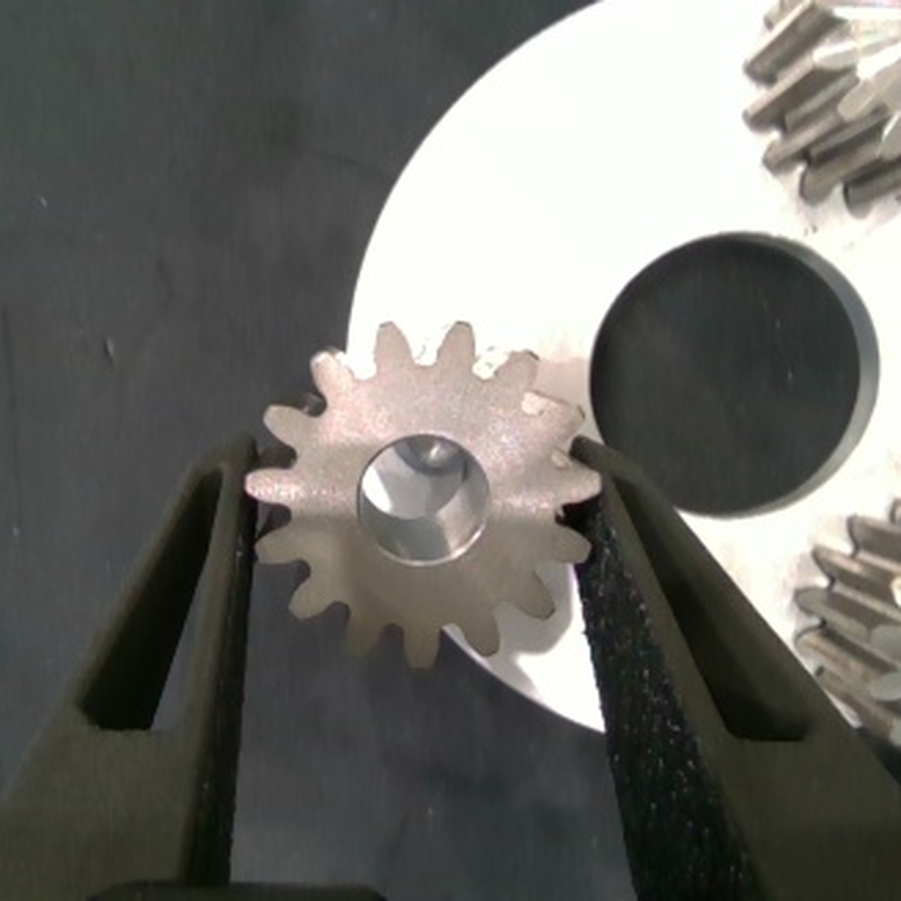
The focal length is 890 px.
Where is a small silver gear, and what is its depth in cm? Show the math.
Position in the image: (424, 583)
Edge pixels: (383, 629), (471, 329)
Apparent span = √((471 − 383)² + (629 − 329)²) = 313 px
True span ≈ 3.7 cm
Distance from the camera = focal length × true span / apparent span = 890 × 3.7 / 313 = 10.5 cm
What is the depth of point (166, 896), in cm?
6.2
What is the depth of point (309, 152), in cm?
16.8
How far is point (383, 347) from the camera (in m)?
0.104
